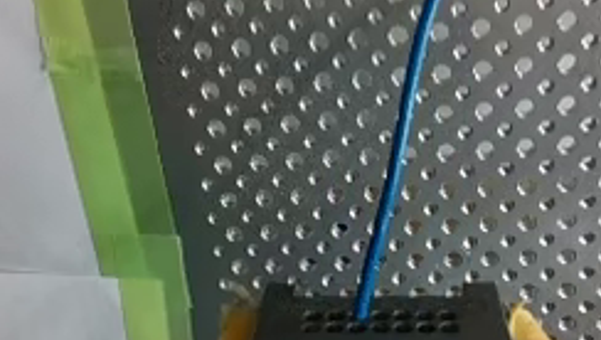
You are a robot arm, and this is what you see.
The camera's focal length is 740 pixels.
What distance separates the surface at (269, 107) from the camera? Reply in plain English.
39.4 cm.

i need the depth for the surface at (80, 11)
Reply in plain English.
The camera is 39.9 cm from the surface at (80, 11).

Estimate the real-world distance between the surface at (269, 107) and the surface at (562, 230). Reply in plain English.
I get 16.6 cm.

Distance between the surface at (314, 82) and the surface at (456, 104) please
Reply in plain English.
They're about 7.3 cm apart.

Camera distance of the surface at (562, 230)? Reply in plain English.
Roughly 37.5 cm from the viewpoint.

